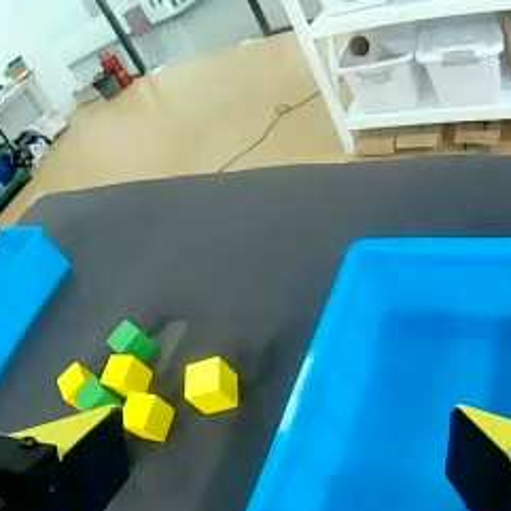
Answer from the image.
If this photo is mirrored horizontally, which side of the yellow cube at 210,382 will the green cube at 130,340 be on, right or left? Answer: Right.
Of the two ends of the x-interval covering the yellow cube at 210,382 and the green cube at 130,340, which, left or right, is set by the yellow cube at 210,382? Answer: Right.
